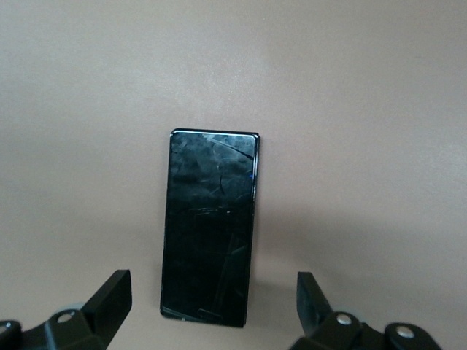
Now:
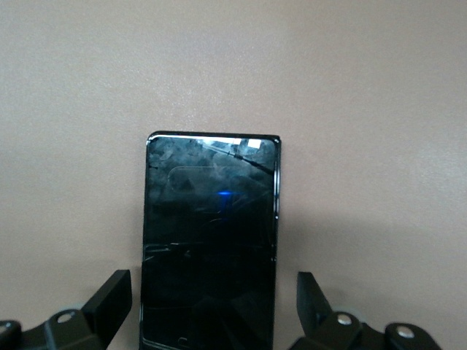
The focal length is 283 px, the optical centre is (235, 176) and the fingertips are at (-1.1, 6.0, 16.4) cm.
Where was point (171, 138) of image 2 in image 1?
[186, 133]
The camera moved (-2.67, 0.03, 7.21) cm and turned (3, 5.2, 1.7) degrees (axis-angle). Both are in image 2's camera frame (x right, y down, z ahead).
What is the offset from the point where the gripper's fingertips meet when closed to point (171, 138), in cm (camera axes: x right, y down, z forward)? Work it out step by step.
Match in image 1: (186, 133)
Lens distortion: small
Without the rotation = (186, 133) rotated by (-3, -5.2, -1.7) degrees = (158, 149)
Disparity in x = 158 − 171 = -13 px
Pixels from centre = 158 − 235 = -77 px
Depth = (focal length × move right − pixels from centre × move ahead) / disparity = (283 × (-2.67) − (-77) × 7.21) / (-13) = (-755.61 − (-555.17)) / (-13) = -200.44 / (-13) = 15.4 cm
Right of the camera = (x − centre x) × depth / focal length = (171 − 235) × 15.4 / 283 = -3.5 cm
Down from the camera = (y − centre y) × depth / focal length = (138 − 176) × 15.4 / 283 = -2.1 cm
From the fingertips = (right, down, depth) − fingertips = (-3.5, -2.1, 15.4) − (-1.1, 6.0, 16.4) = (-2.4, -8.1, -1.0) cm
Between the fingers? no
